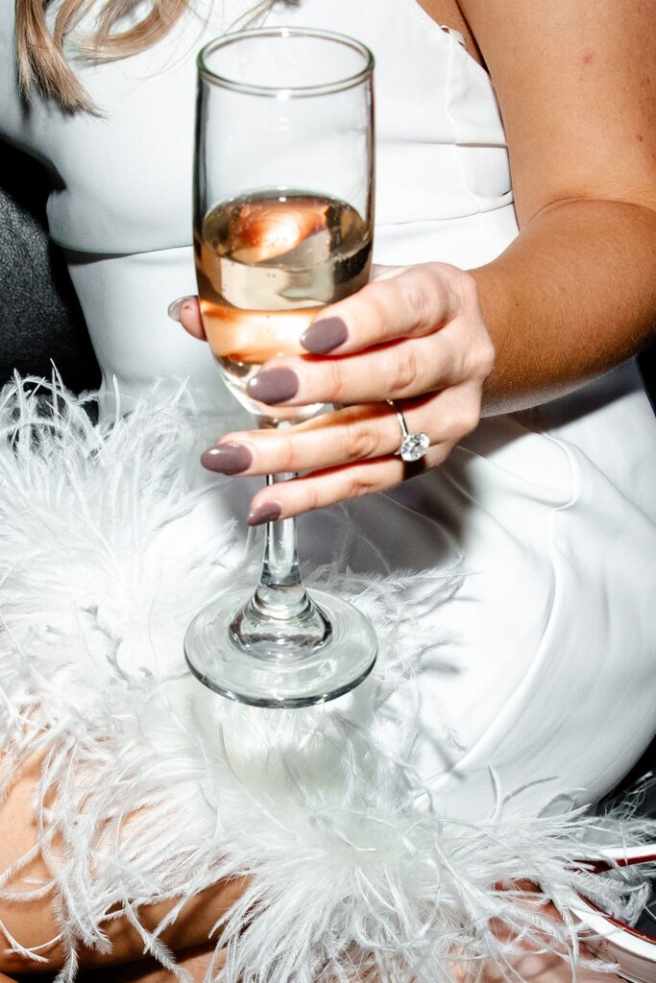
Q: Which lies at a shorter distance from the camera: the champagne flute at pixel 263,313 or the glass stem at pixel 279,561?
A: the champagne flute
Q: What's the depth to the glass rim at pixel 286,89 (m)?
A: 0.44 meters
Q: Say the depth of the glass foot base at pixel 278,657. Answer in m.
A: 0.53 meters
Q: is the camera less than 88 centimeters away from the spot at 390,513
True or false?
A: true
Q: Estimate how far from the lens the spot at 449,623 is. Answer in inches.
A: 25 inches
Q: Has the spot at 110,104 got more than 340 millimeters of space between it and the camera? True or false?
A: true
